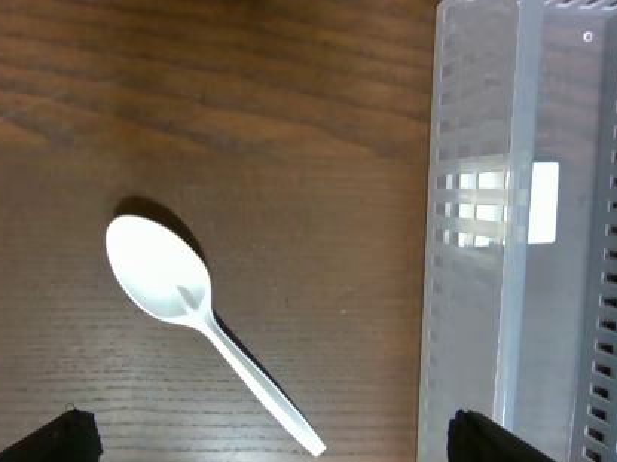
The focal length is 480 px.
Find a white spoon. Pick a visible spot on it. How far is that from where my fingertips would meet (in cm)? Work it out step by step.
Where the fingertips would meet: pixel (263, 437), depth ≈ 9.5 cm
White spoon: pixel (161, 271), depth ≈ 23.1 cm
Forward = object depth − fingertip depth = 23.1 − 9.5 = 13.6 cm
Right of the fingertips ≈ -5.0 cm
Down from the fingertips ≈ -3.2 cm
Straight-line distance = √(forward² + right² + down²) = √(13.6² + (-5.0)² + (-3.2)²) = 14.8 cm
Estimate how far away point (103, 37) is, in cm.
22.0
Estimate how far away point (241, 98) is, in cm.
23.5
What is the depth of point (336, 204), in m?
0.252
